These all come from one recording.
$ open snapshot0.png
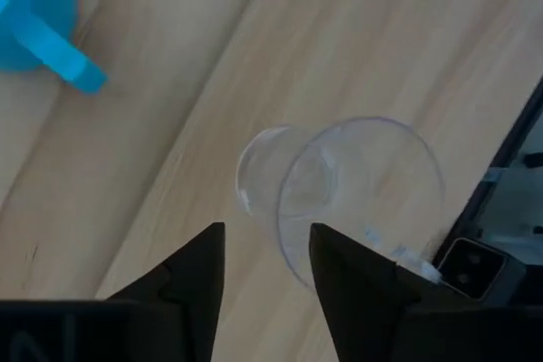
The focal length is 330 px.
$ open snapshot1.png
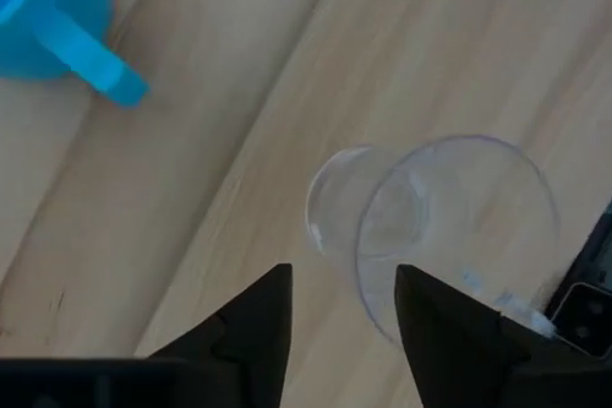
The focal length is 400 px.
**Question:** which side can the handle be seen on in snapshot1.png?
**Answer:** left

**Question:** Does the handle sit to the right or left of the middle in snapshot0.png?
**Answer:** left

